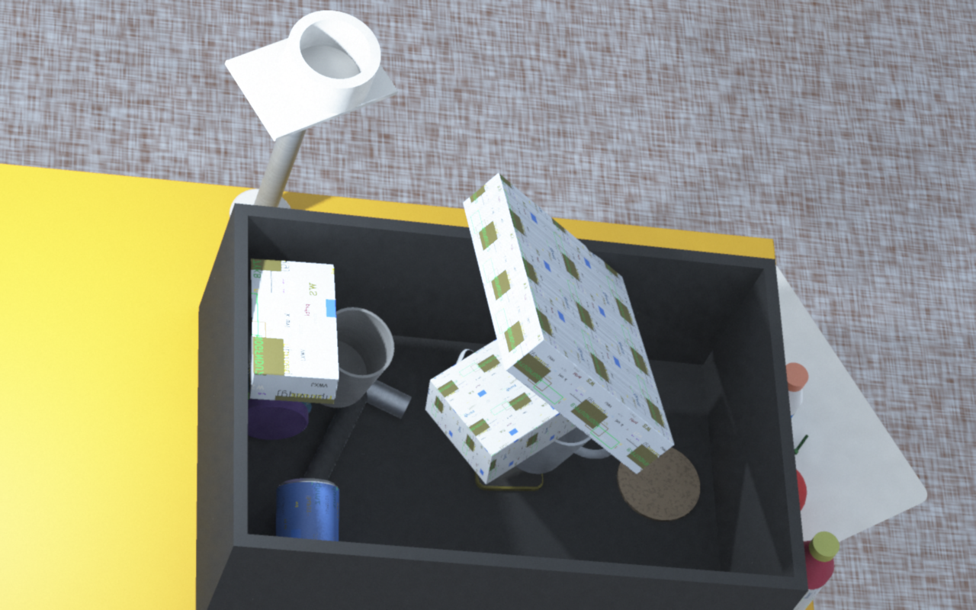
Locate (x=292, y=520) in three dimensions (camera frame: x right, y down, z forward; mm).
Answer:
(-205, 225, 3255)

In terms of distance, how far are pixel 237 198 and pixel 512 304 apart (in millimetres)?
525

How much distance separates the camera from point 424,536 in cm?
337.0

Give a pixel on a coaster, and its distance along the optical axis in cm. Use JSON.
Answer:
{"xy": [661, 487], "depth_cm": 347.2}

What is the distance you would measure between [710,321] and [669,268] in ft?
0.426

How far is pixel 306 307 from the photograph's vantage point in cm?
323.6

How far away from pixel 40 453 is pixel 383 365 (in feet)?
1.236

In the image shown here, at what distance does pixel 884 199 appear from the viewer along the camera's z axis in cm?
474.3

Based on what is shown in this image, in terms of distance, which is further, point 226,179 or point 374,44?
point 226,179

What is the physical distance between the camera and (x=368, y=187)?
177.69 inches

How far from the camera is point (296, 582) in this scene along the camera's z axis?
10.296ft

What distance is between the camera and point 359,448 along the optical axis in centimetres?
340.5

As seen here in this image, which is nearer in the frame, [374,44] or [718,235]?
[374,44]

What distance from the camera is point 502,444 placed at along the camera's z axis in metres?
3.229

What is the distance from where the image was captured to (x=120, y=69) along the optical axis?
450.9cm

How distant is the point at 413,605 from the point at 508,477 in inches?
10.84

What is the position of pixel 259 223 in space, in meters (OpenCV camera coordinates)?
(-0.241, -0.086, 3.276)

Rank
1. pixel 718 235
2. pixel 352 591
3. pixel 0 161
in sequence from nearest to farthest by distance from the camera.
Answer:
pixel 352 591, pixel 718 235, pixel 0 161
